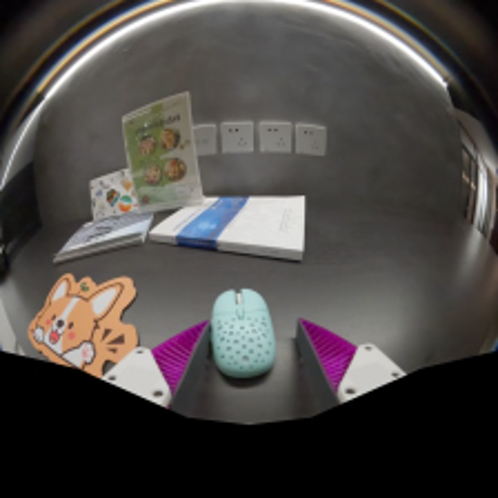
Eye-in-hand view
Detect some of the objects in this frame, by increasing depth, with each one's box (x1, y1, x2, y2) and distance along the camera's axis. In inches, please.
- mint green computer mouse: [211, 289, 276, 378], 5.5 in
- white and blue book: [149, 196, 305, 260], 14.3 in
- small notebook: [122, 91, 205, 213], 15.6 in
- small notebook: [53, 213, 153, 265], 15.9 in
- white wall socket: [193, 124, 218, 156], 18.0 in
- white wall socket: [296, 122, 327, 156], 18.1 in
- white wall socket: [260, 122, 293, 153], 18.3 in
- white wall socket: [220, 122, 253, 153], 18.3 in
- small notebook: [89, 169, 138, 220], 19.8 in

